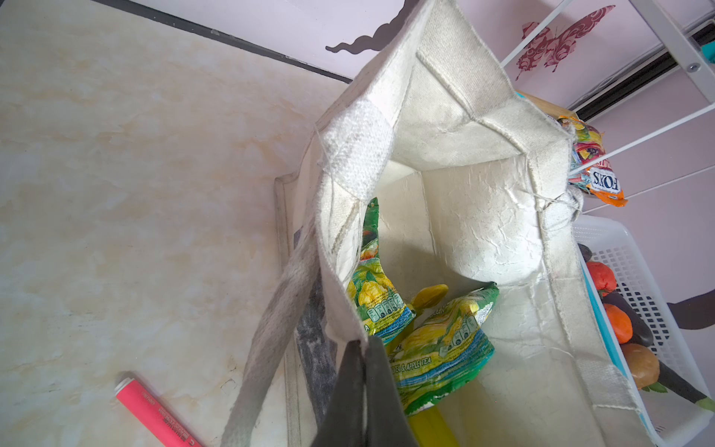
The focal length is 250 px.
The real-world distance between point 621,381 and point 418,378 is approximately 168mm.
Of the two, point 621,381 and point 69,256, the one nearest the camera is point 621,381.
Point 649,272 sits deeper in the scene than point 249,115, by 135mm.
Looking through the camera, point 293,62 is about 485mm away.
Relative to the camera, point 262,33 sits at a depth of 456mm.
